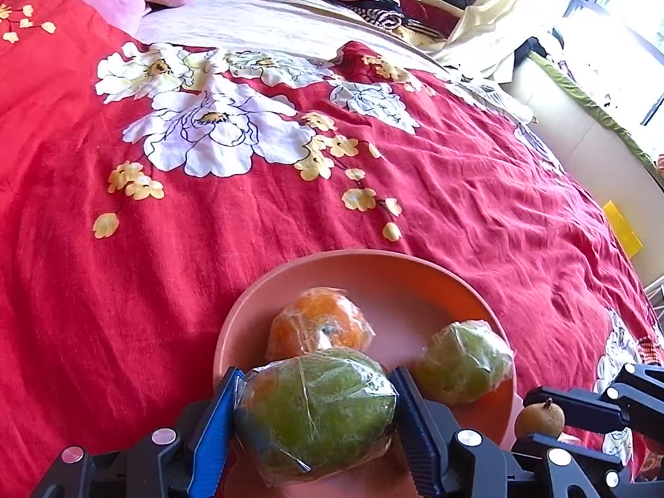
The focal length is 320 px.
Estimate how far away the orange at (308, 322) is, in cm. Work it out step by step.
Real size: about 3.9 cm
Edge pixels: (271, 327), (362, 316)
Apparent size = sqrt((362 - 271)^2 + (327 - 316)^2) = 92 px
Distance = focal length * real size / apparent size = 320 * 3.9 / 92 = 13.6 cm
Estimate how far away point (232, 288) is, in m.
0.155
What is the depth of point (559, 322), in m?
0.208
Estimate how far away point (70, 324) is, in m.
0.121
